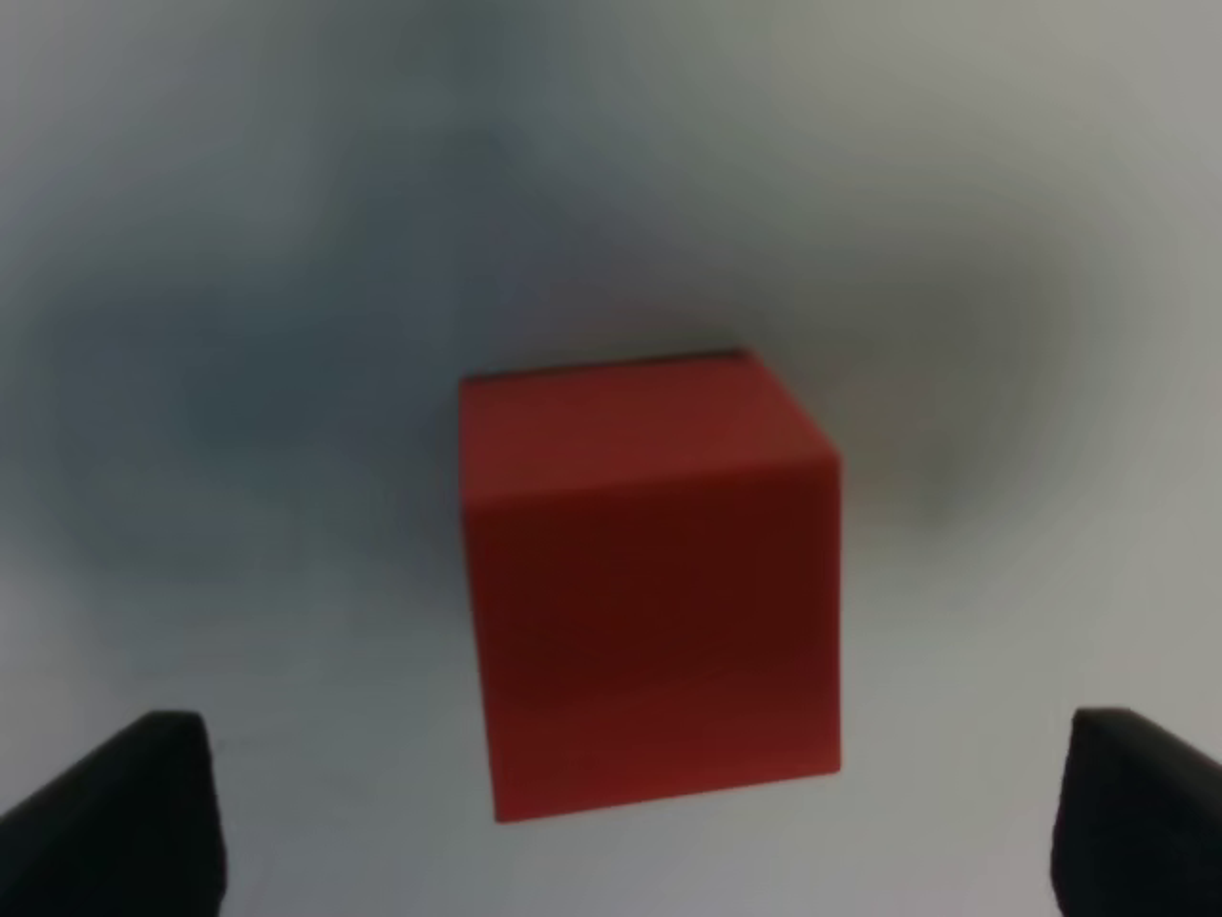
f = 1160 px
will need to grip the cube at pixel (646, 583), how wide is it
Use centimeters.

roughly 4cm

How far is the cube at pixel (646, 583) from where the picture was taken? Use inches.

Looks like 5in.

